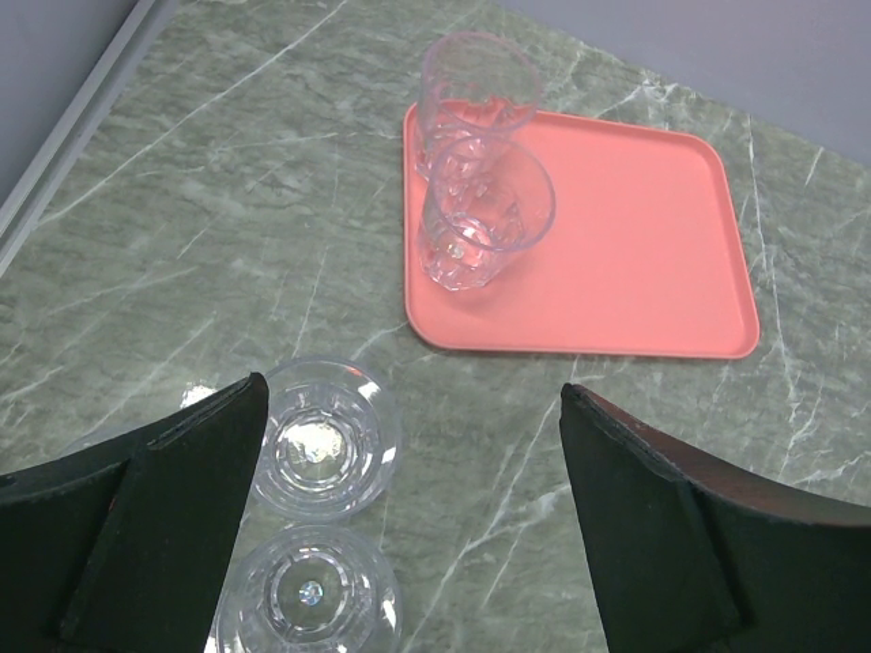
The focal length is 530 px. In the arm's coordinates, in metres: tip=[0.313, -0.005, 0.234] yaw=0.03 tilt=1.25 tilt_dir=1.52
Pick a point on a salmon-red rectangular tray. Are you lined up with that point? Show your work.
Salmon-red rectangular tray: at (636, 272)
Where the gripper would land if it went straight down: (342, 471)
Gap right in the picture ≈ 0.232 m
Gap up in the picture ≈ 0.172 m
Picture right, in the arm's axes = (cos(yaw), sin(yaw)) = (cos(0.03), sin(0.03)) = (1.000, 0.030)
Picture up, in the arm's axes = (-sin(yaw), cos(yaw)) = (-0.030, 1.000)
Move = gap right × picture right + gap up × picture up = 0.232 × (1.000, 0.030) + 0.172 × (-0.030, 1.000) = (0.227, 0.179) m
Goal = tip + move = (0.313, -0.005) + (0.227, 0.179) = (0.540, 0.174) m
Length of the move = √(0.227² + 0.179²) = 0.289 m
Lined up (within 0.02 m)? 0.289 ≥ 0.02, so no
